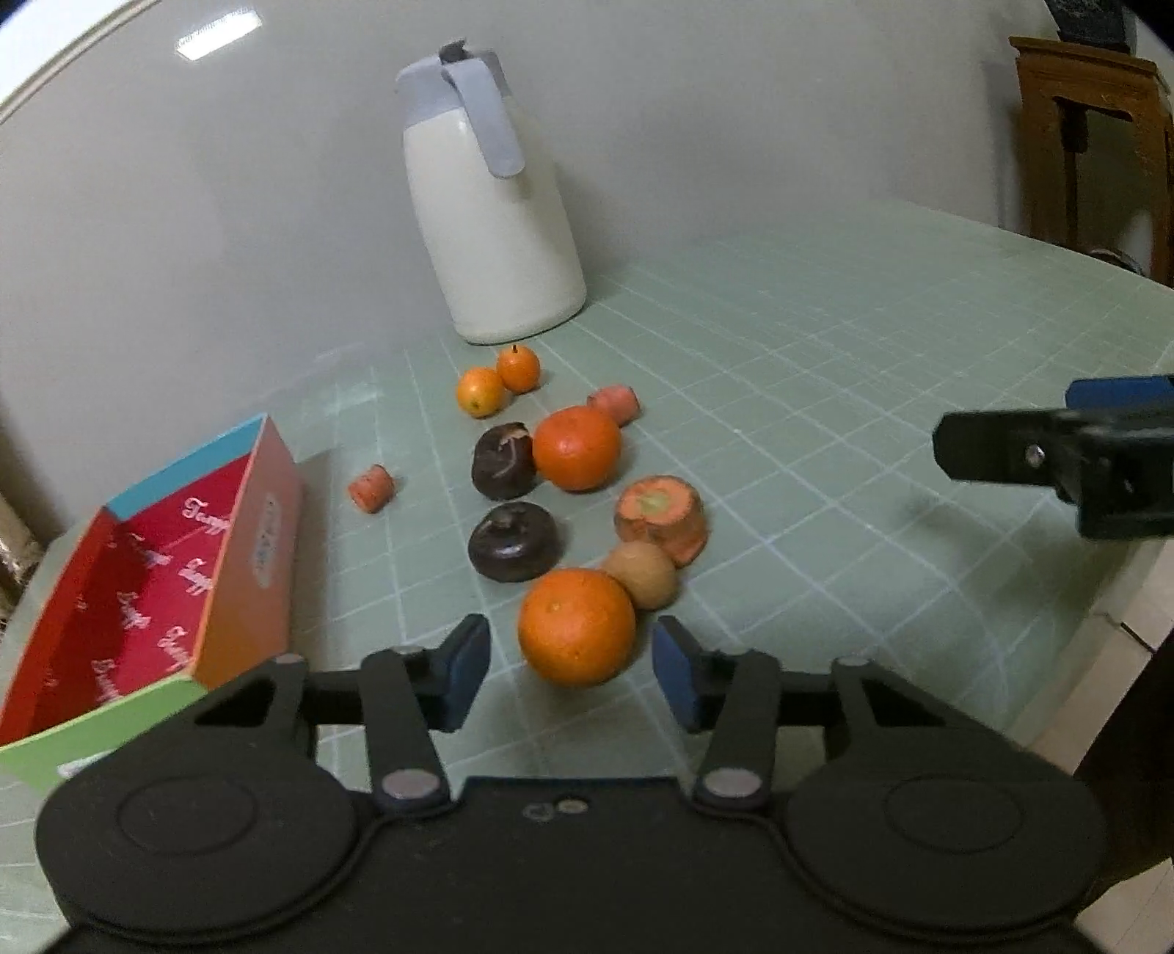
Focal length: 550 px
The colourful box located at <169, 597> and the orange located at <577, 617> sit about 28.8 cm from each other.
The orange located at <577, 617> is approximately 3.7 cm in width.
Out of the colourful box located at <169, 597> and the orange located at <577, 617>, closest to the camera is the orange.
